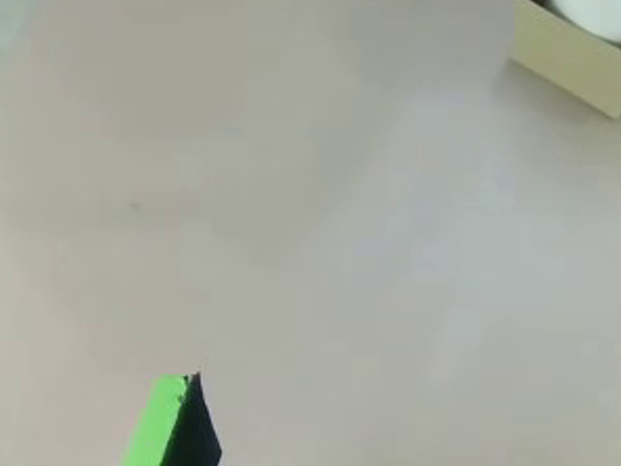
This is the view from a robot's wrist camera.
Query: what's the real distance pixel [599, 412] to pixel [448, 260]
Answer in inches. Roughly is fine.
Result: approx 5 in
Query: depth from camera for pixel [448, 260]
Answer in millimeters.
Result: It's roughly 460 mm from the lens.
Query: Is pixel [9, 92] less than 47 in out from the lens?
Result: Yes
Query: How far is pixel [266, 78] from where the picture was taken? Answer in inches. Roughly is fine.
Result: Around 20 in.
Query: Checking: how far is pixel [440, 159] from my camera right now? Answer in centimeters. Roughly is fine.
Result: Approximately 47 cm.
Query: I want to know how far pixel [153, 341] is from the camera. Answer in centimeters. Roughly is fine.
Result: It's about 49 cm away.
